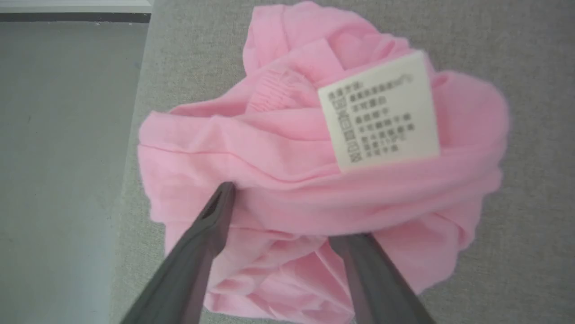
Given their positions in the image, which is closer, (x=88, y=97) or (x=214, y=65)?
(x=214, y=65)

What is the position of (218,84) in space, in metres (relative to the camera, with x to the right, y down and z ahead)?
(-0.047, -0.049, 0.152)

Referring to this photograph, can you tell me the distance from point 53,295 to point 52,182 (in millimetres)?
300

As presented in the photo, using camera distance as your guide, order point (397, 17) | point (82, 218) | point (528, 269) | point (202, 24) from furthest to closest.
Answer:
point (82, 218)
point (202, 24)
point (397, 17)
point (528, 269)

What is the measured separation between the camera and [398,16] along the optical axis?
0.138 metres

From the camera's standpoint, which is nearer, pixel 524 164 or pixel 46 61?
pixel 524 164

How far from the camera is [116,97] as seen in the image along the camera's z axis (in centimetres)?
56.0

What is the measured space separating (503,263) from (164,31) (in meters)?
0.275

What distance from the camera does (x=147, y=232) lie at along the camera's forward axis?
0.160 metres

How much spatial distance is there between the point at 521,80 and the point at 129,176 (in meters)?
0.273

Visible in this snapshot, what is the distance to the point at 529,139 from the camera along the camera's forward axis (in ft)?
0.381

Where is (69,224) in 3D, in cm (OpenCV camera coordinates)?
(-55.6, 17.2, 54.2)

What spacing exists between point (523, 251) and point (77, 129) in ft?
2.672

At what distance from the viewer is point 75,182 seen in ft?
1.794

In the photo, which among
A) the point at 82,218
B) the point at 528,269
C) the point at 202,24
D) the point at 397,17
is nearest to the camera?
the point at 528,269

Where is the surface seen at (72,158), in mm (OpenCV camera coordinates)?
(-552, 4, 551)

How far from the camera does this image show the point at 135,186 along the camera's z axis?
0.170m

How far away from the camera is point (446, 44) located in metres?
0.131

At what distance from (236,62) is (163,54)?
0.225 ft

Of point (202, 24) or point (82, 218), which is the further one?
point (82, 218)

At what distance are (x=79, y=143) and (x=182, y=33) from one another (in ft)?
1.960

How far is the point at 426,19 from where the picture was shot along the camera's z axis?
0.135 m

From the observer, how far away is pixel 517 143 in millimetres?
117
